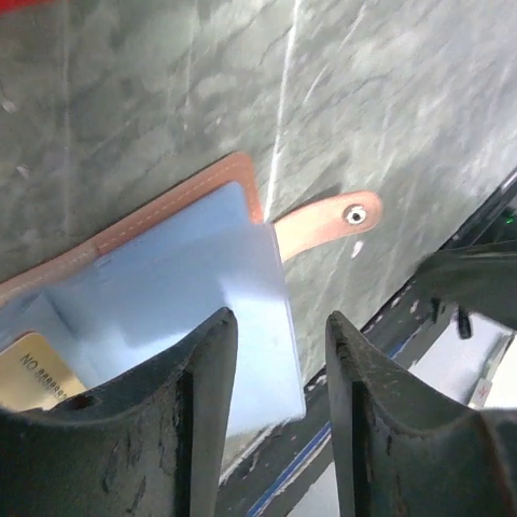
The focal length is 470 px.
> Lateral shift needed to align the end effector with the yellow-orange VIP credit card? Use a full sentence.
The left/right gap between the gripper fingers and the yellow-orange VIP credit card measures 2.6 inches left.
